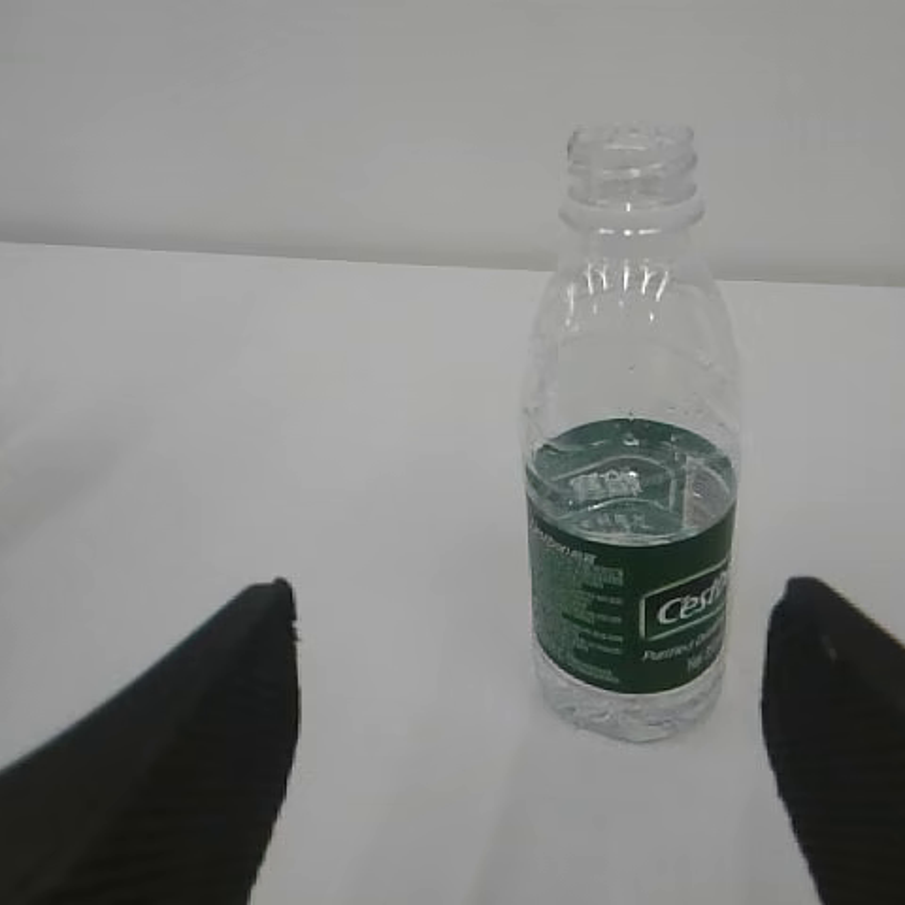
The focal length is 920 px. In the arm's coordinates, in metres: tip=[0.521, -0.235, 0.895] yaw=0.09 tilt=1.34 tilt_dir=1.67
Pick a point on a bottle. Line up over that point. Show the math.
Bottle: at (632, 568)
Where the gripper would land: below the image
Offset right in the image ≈ 0.031 m
Offset up in the image ≈ 0.094 m
Image right, in the arm's axes = (cos(yaw), sin(yaw)) = (cos(0.09), sin(0.09)) = (0.996, 0.090)
Image up, in the arm's axes = (-sin(yaw), cos(yaw)) = (-0.090, 0.996)
Move = offset right × image right + offset up × image up = 0.031 × (0.996, 0.090) + 0.094 × (-0.090, 0.996) = (0.022, 0.096) m
Target = tip + move = (0.521, -0.235) + (0.022, 0.096) = (0.543, -0.139) m
Length of the move = √(0.022² + 0.096²) = 0.098 m
Lined up before the move (within 0.02 m)? 0.098 ≥ 0.02, so no
